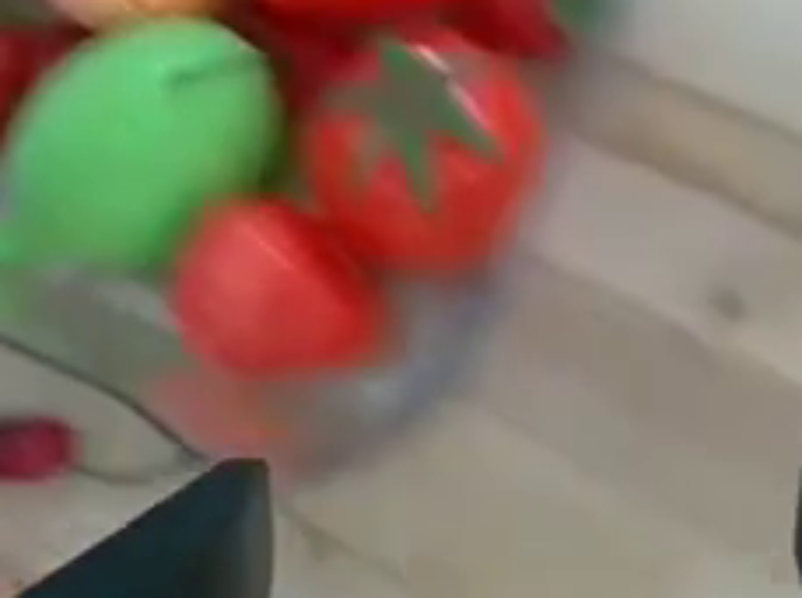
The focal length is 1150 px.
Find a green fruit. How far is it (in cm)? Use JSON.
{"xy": [148, 127], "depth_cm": 26.0}
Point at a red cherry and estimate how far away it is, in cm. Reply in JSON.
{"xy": [29, 445], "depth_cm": 28.7}
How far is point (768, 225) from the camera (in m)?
0.287
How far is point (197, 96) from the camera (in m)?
0.262
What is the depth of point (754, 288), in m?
0.286
